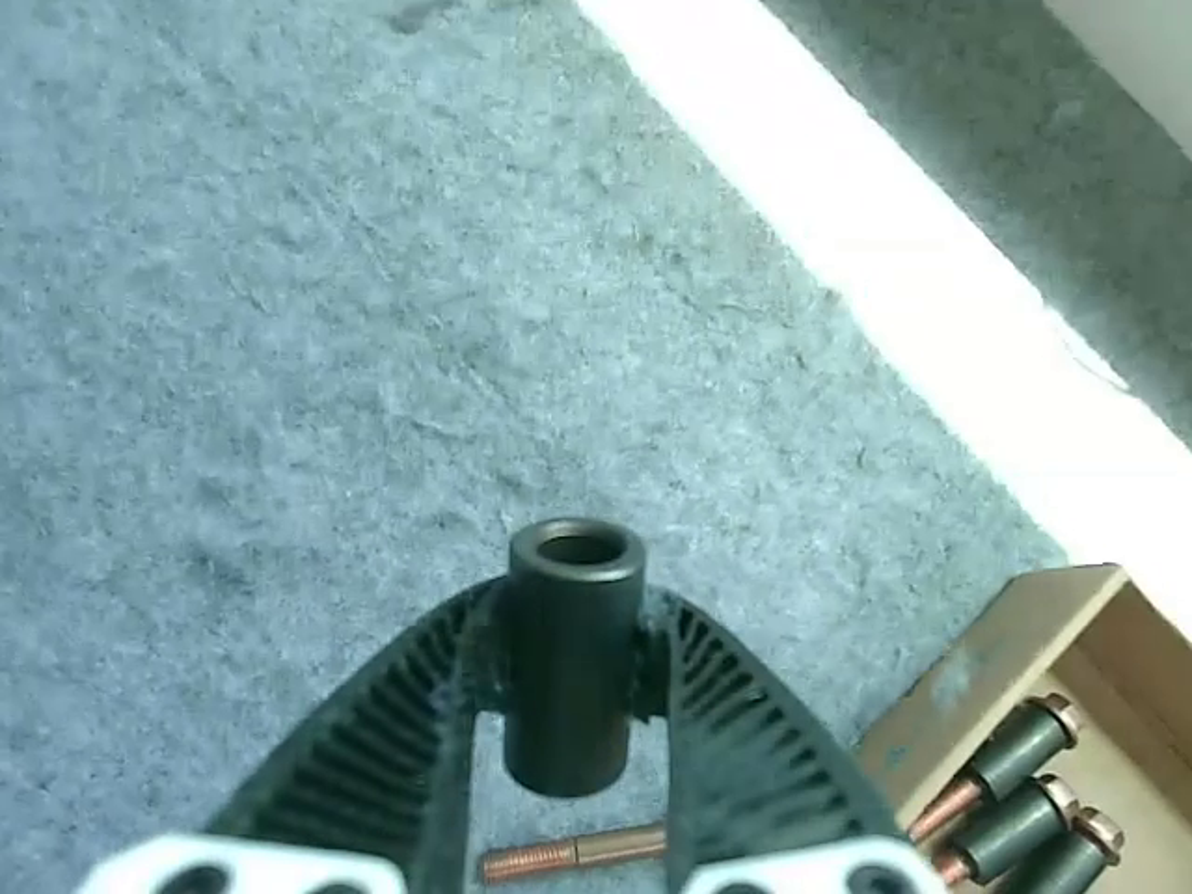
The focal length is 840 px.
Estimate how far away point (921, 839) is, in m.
0.28
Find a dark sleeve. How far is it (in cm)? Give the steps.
Position in the image: (576, 688)
Edges: (561, 798), (574, 519)
Apparent size = sqrt((574 - 561)**2 + (798 - 519)**2) = 279 px
True size ~ 3.9 cm
Depth = focal length * true size / apparent size = 840 * 3.9 / 279 = 11.7 cm
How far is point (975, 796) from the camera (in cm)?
28.4
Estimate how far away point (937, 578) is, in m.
0.31
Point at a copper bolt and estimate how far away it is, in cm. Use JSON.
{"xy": [568, 857], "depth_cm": 26.1}
